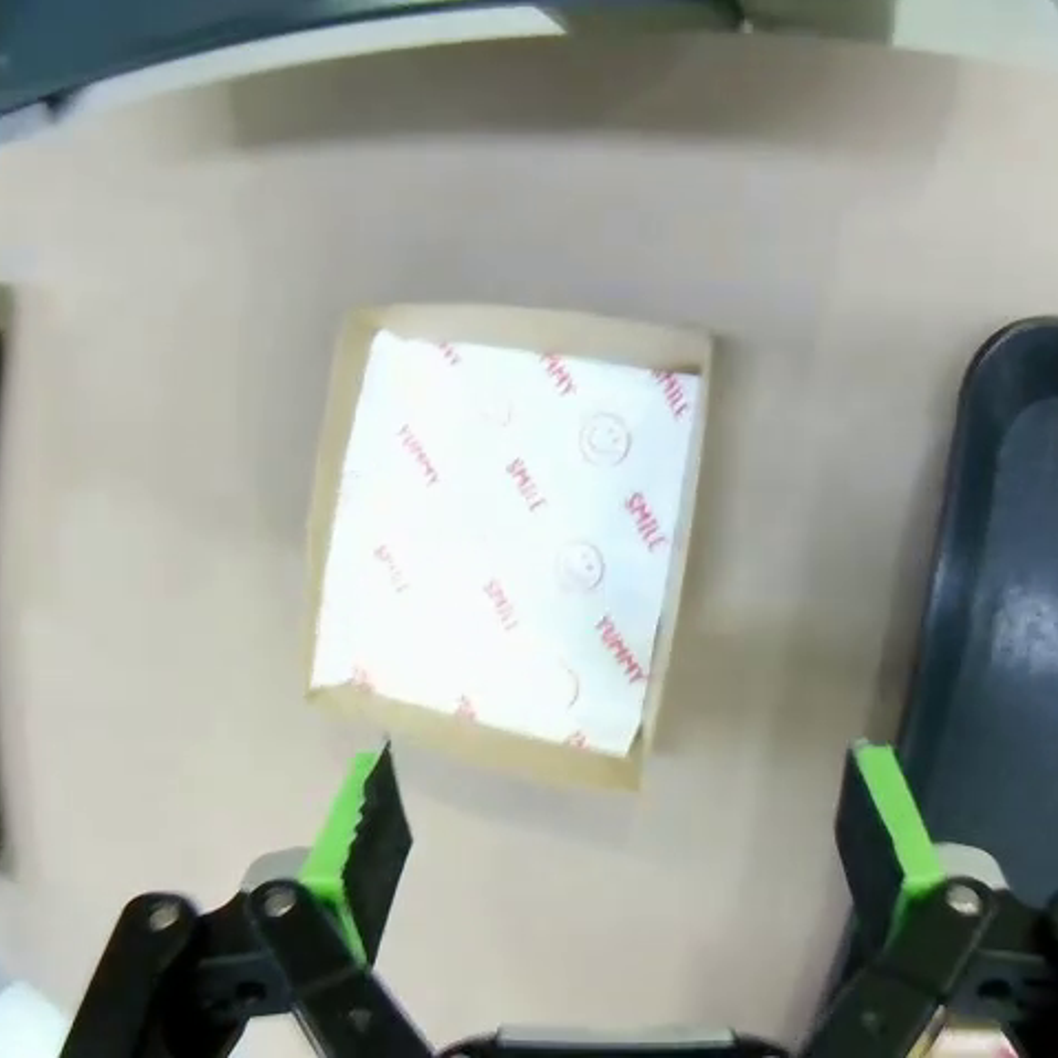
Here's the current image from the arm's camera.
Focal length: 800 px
The camera is separated from the empty box near (504, 531) by 283 mm.
The real-world width of the empty box near (504, 531) is close to 135 mm.
